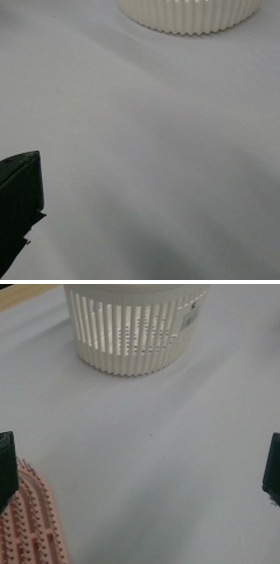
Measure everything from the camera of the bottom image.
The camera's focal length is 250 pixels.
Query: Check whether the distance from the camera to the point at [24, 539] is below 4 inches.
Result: No.
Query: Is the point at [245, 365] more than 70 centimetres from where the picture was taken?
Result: No.
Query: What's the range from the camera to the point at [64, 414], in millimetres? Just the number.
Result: 239
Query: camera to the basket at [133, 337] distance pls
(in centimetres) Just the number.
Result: 23.0
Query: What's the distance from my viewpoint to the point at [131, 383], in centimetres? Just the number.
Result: 27.2
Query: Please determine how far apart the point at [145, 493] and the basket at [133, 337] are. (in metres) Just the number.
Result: 0.137
